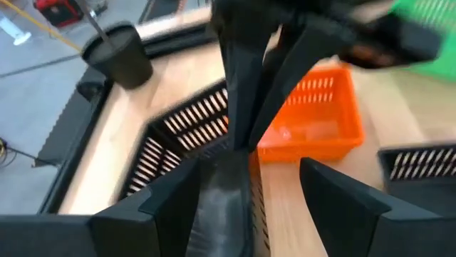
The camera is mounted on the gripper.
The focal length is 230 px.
To reach the orange basket at column 314, row 130, does the green basket at column 432, row 11 need to go left or right, judging by the image? -> left
In the camera view, which horizontal direction from the gripper is the corner black basket at column 184, row 135 in? -> left
To reach the orange basket at column 314, row 130, which vertical direction in the picture must the green basket at column 432, row 11 travel? -> down
Assuming the corner black basket at column 184, row 135 stays put, should the green basket at column 432, row 11 be carried down or up in the picture to reach it? -> down
